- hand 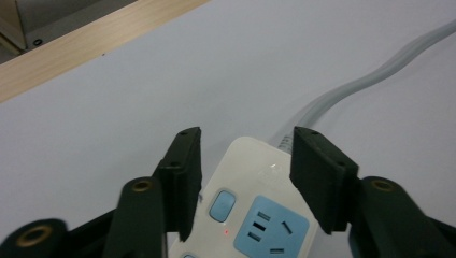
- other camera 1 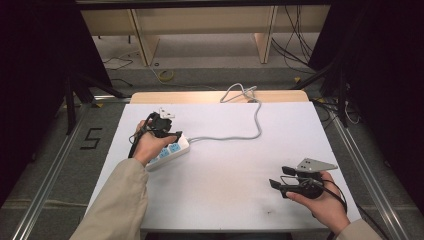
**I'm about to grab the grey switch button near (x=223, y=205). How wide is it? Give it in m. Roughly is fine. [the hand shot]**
0.01 m

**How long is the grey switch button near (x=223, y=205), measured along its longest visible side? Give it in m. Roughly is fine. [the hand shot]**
0.02 m

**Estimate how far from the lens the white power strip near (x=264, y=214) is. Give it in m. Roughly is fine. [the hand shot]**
0.14 m

